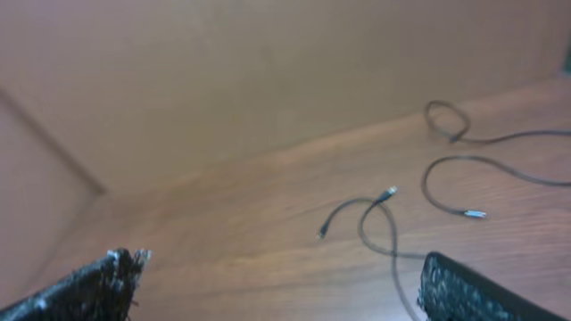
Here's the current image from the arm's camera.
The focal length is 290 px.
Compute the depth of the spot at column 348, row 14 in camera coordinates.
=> Approximately 65.5 cm
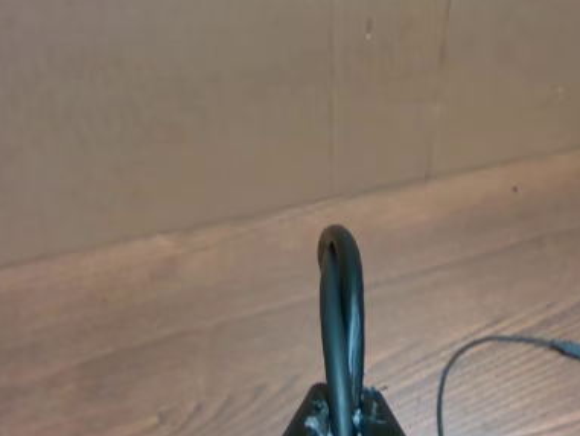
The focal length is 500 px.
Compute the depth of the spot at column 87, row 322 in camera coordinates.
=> Approximately 56.9 cm
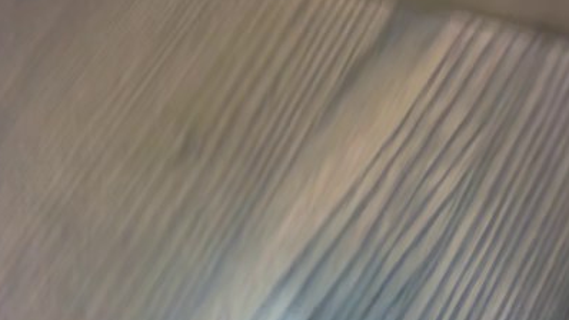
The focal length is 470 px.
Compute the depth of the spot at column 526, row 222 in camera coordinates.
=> Approximately 17.5 cm
